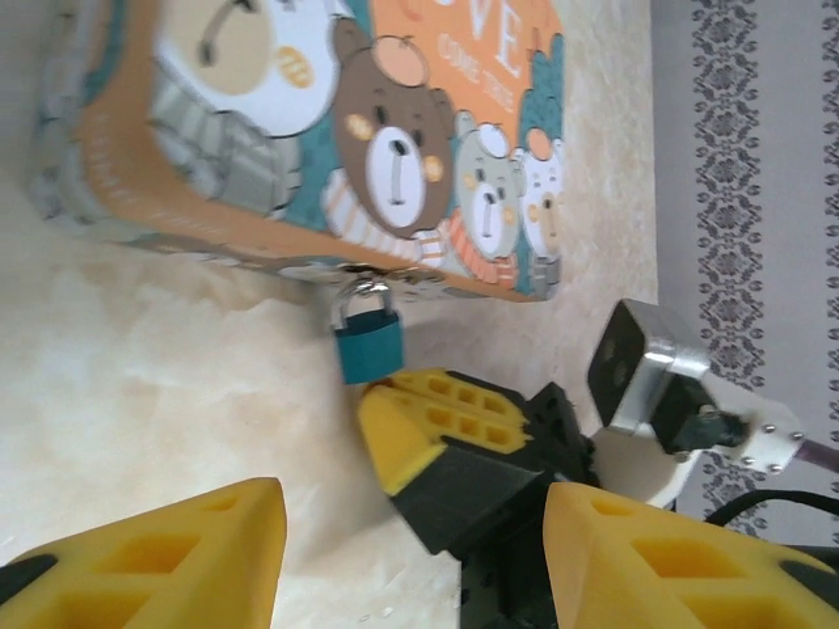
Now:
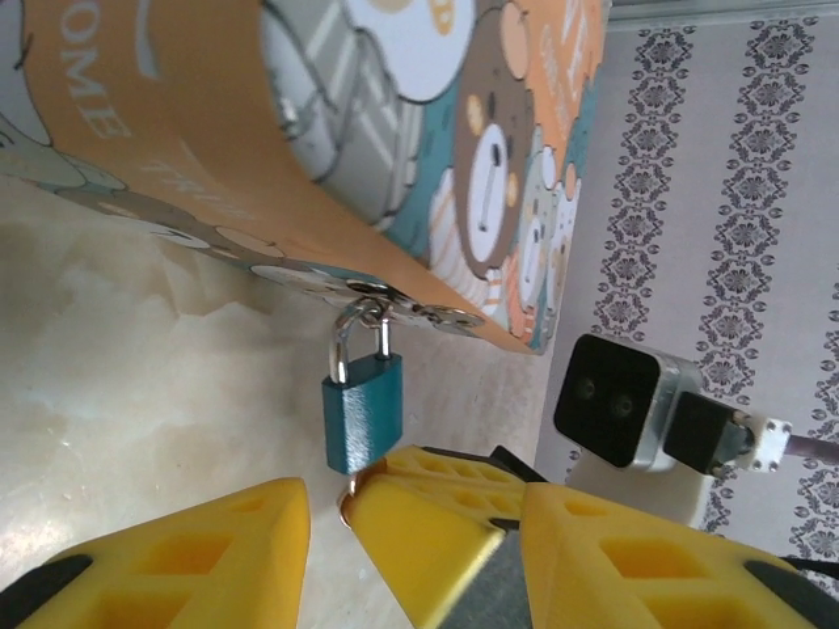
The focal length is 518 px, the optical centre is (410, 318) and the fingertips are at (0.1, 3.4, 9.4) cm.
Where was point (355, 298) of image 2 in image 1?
[354, 278]
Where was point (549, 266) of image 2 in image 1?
[527, 221]
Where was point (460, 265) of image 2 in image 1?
[374, 231]
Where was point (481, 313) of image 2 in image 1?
[427, 266]
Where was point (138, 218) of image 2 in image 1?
[185, 251]
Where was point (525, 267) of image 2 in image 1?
[478, 225]
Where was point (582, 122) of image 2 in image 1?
[541, 91]
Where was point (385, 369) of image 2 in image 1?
[390, 322]
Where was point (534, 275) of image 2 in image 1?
[498, 231]
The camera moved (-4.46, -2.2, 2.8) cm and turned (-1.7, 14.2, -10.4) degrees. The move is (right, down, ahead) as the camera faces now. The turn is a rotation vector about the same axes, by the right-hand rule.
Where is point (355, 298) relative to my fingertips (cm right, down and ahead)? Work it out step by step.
Match in image 1: (354, 278)
Lens distortion: small
Without the rotation = (354, 278) rotated by (1.7, -14.2, 10.4) degrees = (228, 238)
Disparity in x = 228 − 355 = -127 px
Pixels from centre = 228 − 410 = -182 px
Depth = (focal length × move right − pixels from centre × move ahead) ÷ disparity = (518 × (-4.46) − (-182) × 2.8) ÷ (-127) = (-2310.28 − (-509.6)) ÷ (-127) = -1800.68 ÷ (-127) = 14.2 cm
Right of the camera = (x − centre x) × depth ÷ focal length = (355 − 410) × 14.2 ÷ 518 = -1.5 cm
Down from the camera = (y − centre y) × depth ÷ focal length = (298 − 318) × 14.2 ÷ 518 = -0.5 cm
Offset = (right, down, depth) − fingertips = (-1.5, -0.5, 14.2) − (0.1, 3.4, 9.4) = (-1.6, -3.9, 4.8) cm
Would the fingertips close on that exact spot? no
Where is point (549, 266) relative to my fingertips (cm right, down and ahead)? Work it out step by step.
Match in image 1: (527, 221)
Lens distortion: small
Without the rotation = (527, 221) rotated by (1.7, -14.2, 10.4) degrees = (414, 219)
Disparity in x = 414 − 549 = -135 px
Pixels from centre = 414 − 410 = 4 px
Depth = (focal length × move right − pixels from centre × move ahead) ÷ disparity = (518 × (-4.46) − 4 × 2.8) ÷ (-135) = (-2310.28 − 11.2) ÷ (-135) = -2321.48 ÷ (-135) = 17.2 cm
Right of the camera = (x − centre x) × depth ÷ focal length = (549 − 410) × 17.2 ÷ 518 = 4.6 cm
Down from the camera = (y − centre y) × depth ÷ focal length = (266 − 318) × 17.2 ÷ 518 = -1.7 cm
Offset = (right, down, depth) − fingertips = (4.6, -1.7, 17.2) − (0.1, 3.4, 9.4) = (4.5, -5.1, 7.8) cm
Would the fingertips close on that exact spot? no
